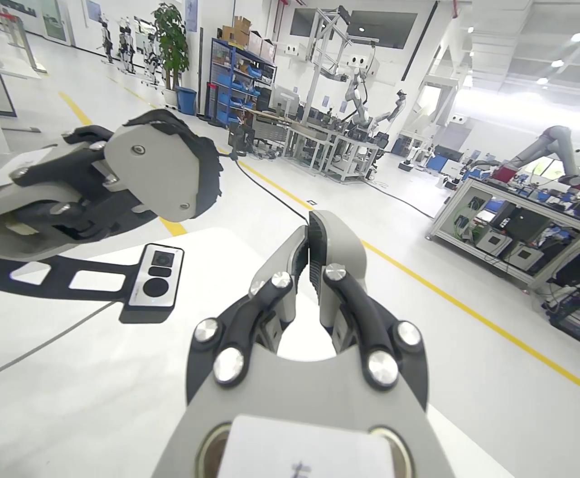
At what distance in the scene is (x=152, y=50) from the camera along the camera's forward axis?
17.428 ft

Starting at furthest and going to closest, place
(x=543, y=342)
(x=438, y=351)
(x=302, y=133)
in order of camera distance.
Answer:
(x=302, y=133) > (x=543, y=342) > (x=438, y=351)

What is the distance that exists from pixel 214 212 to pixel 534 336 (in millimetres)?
3019

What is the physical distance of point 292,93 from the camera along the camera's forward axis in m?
4.040

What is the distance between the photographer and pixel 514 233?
2.579 meters

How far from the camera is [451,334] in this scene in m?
1.485

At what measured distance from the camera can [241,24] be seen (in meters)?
4.222

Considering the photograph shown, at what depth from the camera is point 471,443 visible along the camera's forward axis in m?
0.347

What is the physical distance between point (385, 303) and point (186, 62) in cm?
650.9

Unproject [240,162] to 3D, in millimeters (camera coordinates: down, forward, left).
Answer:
(-1006, 3308, 1102)

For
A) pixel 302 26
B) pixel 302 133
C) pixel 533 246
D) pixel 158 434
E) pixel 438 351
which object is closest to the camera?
pixel 158 434

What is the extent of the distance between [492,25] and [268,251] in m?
8.383

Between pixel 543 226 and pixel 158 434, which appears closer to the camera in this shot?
pixel 158 434

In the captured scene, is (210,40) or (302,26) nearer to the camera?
(210,40)

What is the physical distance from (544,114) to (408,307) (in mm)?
7633

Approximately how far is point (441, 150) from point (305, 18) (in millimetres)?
6129

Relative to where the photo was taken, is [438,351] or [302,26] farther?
[302,26]

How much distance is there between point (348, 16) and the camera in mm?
3206

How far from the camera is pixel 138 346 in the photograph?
31.8 cm

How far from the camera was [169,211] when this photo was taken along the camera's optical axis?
131 mm

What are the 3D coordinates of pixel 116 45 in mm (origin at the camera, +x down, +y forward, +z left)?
(-4673, 5264, 5005)

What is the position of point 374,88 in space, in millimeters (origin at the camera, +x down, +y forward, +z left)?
(-4691, 6965, -2338)

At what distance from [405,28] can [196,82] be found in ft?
21.443
